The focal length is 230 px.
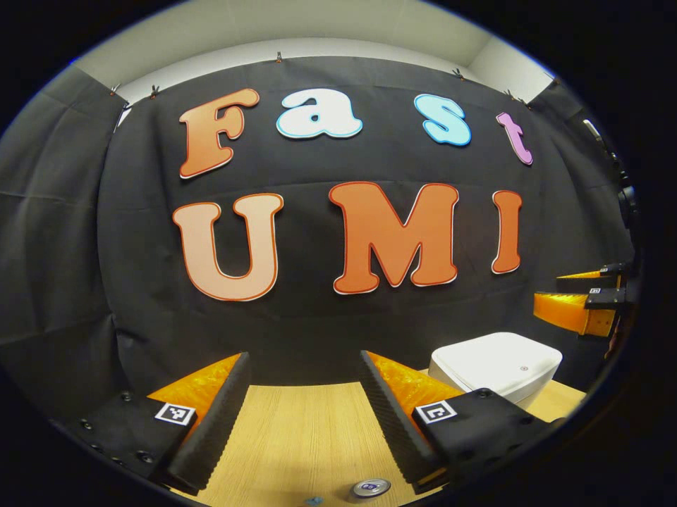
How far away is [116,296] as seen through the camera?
314 mm

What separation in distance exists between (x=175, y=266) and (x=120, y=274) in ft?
0.478

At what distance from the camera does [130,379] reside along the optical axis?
28.1cm

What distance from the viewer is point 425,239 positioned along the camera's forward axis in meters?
0.486

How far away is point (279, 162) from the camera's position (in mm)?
433

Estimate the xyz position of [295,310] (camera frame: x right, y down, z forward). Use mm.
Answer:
(-89, 141, 464)

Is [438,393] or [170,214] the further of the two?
[170,214]

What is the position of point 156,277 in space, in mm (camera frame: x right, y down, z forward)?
(-415, 61, 394)

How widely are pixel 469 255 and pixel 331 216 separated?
369 millimetres

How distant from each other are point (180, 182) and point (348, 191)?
0.388 metres

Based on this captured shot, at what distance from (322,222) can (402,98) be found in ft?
1.540

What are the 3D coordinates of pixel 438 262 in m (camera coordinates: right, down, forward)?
(0.236, 0.022, 0.497)

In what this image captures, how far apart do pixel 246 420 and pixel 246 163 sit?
24.47 inches

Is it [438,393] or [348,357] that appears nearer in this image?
[438,393]

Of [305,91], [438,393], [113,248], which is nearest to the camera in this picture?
[438,393]

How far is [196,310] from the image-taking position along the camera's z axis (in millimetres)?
429

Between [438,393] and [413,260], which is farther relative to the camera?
[413,260]

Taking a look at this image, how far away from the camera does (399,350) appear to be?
51.1cm

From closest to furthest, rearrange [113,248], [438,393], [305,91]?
[438,393] < [113,248] < [305,91]

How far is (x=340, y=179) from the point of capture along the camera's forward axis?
0.452 meters

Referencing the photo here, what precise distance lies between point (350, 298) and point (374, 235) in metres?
0.161

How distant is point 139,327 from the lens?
34.5cm

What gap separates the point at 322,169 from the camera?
1.462 feet
